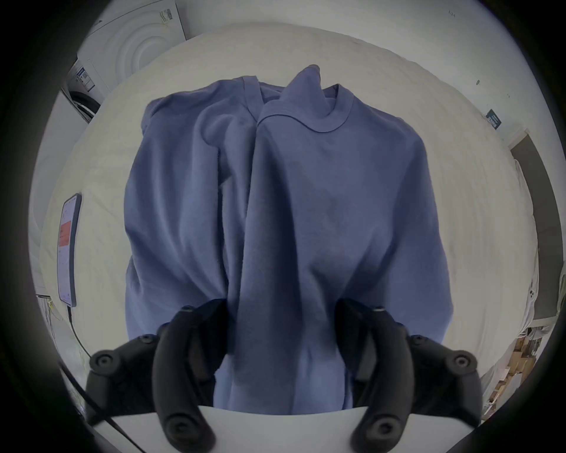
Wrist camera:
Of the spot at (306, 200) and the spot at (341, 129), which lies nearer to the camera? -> the spot at (306, 200)
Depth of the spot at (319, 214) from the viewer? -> approximately 13.6 cm
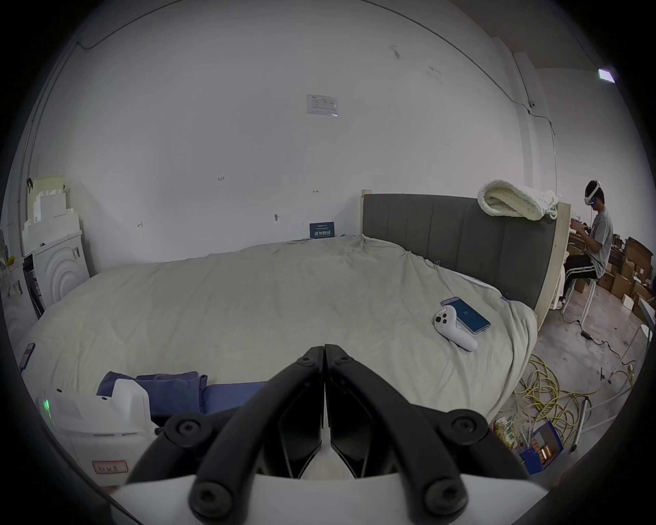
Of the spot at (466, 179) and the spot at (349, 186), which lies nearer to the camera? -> the spot at (349, 186)
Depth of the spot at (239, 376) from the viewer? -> approximately 29.3 cm
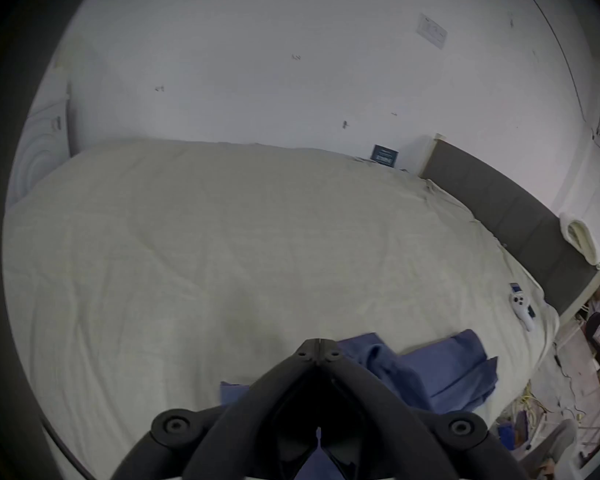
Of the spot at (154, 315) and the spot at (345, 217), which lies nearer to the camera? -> the spot at (154, 315)
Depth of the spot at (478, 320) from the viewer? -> approximately 32.3 cm
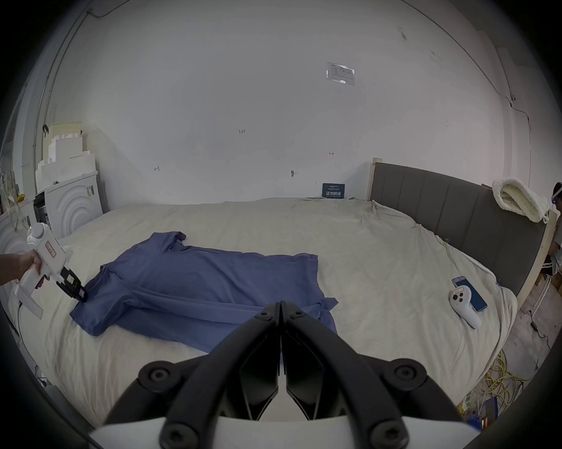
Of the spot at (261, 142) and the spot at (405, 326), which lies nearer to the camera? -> the spot at (405, 326)
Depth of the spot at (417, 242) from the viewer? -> approximately 54.1 cm
